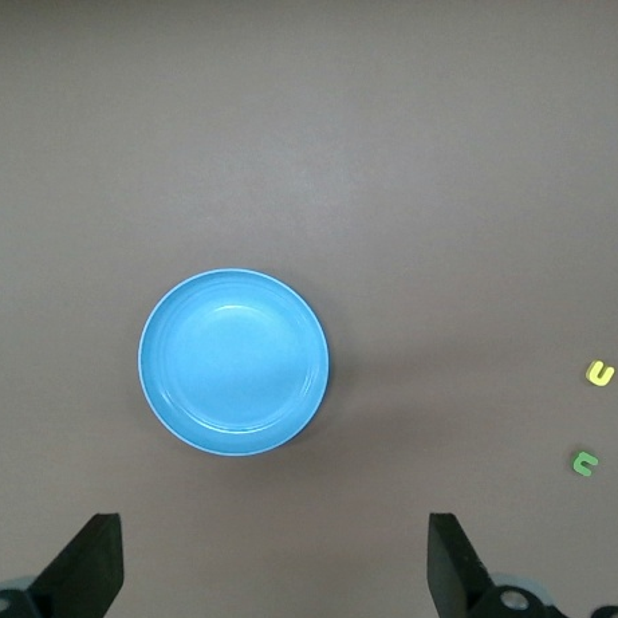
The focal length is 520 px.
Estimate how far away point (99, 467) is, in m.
0.58
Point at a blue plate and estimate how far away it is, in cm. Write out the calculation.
Location: (232, 345)
Opposite edges: (138, 362), (327, 362)
Apparent size = 327 − 138 = 189 px
Actual size ≈ 19.7 cm
Depth = focal length × actual size ÷ apparent size = 520 × 19.7 ÷ 189 = 54.2 cm
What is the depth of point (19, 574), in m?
0.59
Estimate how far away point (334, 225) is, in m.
0.54
